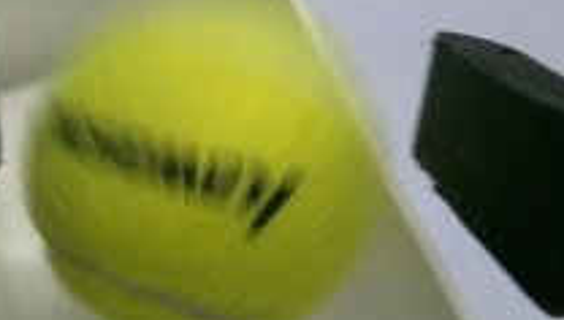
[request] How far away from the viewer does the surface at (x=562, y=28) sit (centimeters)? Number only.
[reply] 27.6
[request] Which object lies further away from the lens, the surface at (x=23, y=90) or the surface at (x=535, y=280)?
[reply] surface at (x=23, y=90)
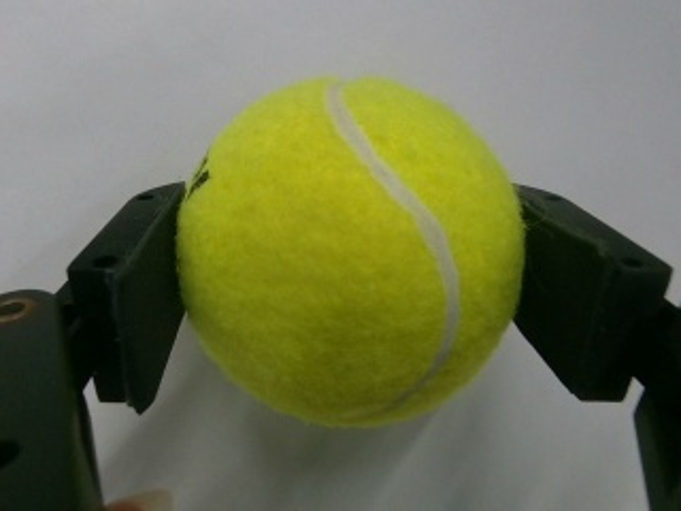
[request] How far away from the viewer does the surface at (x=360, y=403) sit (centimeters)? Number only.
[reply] 8.1
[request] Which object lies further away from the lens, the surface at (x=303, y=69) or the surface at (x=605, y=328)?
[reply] surface at (x=303, y=69)
